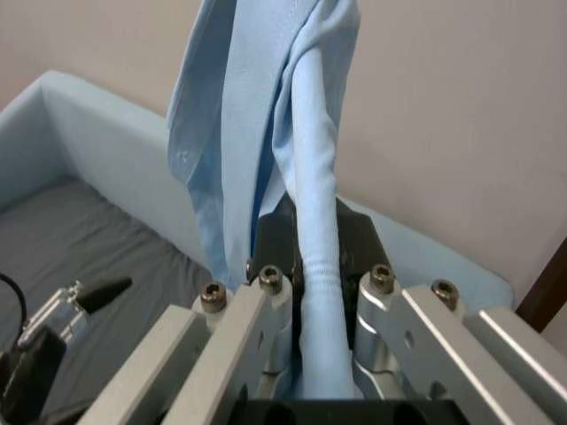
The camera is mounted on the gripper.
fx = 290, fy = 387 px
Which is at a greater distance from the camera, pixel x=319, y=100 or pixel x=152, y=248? pixel x=152, y=248
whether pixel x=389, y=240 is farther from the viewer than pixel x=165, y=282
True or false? false
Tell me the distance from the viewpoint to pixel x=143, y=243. 39 inches
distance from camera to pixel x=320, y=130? 5 inches
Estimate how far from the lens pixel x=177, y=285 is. 35 inches
